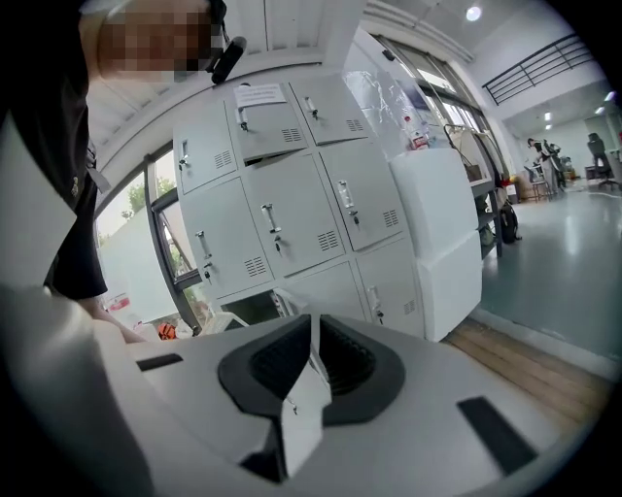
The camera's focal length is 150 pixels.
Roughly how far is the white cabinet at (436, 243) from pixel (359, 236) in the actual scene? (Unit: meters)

Approximately 0.397 m.

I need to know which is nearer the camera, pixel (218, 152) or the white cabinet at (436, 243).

Pixel (218, 152).

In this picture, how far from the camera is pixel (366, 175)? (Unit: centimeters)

Approximately 56.5 cm.

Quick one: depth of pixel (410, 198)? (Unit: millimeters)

Approximately 580 mm.

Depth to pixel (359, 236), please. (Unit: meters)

Approximately 0.569 m.

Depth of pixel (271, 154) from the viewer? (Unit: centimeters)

Approximately 49.6 cm.

